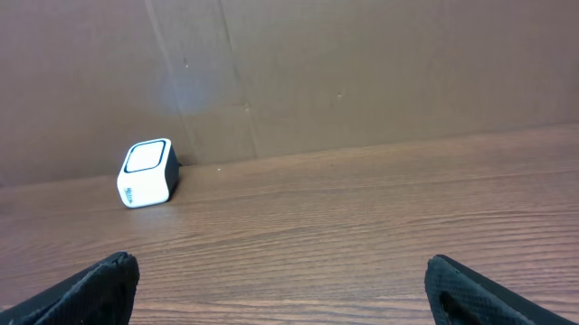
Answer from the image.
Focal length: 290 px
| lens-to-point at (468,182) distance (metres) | 0.44 |
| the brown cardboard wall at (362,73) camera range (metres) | 0.56 |
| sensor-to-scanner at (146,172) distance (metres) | 0.53 |
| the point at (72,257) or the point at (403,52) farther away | point at (403,52) |
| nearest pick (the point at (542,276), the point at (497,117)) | point at (542,276) |
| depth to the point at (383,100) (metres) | 0.58 |
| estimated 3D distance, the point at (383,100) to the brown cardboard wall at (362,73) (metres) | 0.07 |
